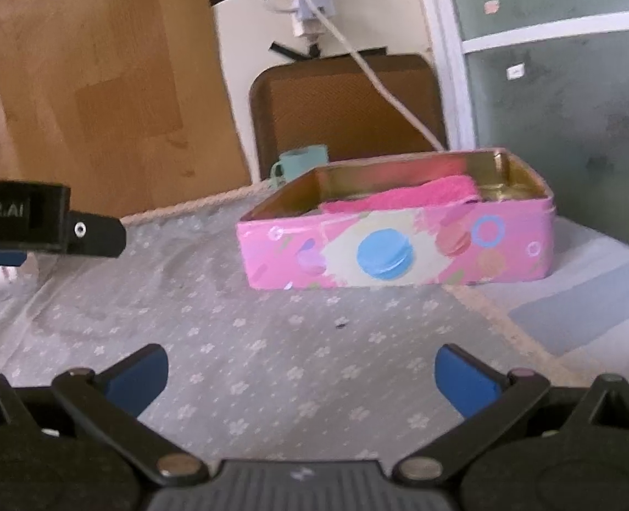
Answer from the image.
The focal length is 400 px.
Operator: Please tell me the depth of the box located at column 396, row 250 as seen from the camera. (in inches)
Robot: It's about 13.3 inches away.
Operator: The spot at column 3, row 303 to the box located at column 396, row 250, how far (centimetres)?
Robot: Looks like 56.6 centimetres.
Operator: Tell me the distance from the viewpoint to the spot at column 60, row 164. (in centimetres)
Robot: Looks like 59.9 centimetres.
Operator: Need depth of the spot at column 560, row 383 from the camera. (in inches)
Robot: Maybe 8.2 inches.
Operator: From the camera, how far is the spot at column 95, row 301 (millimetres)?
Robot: Maybe 441 millimetres.
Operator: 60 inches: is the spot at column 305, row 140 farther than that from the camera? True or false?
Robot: false
